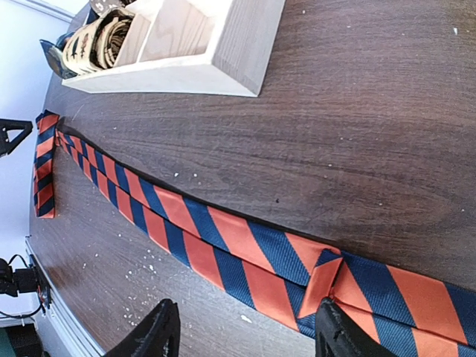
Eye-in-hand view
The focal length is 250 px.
Q1. From the jaws, how far left or right is the wooden tray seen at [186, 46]?
(A) 50 mm right (B) 50 mm left
A1. B

Q2. How far ahead, along the approach direction, is the wooden tray from the gripper fingers?
(A) 161 mm (B) 293 mm
A2. A

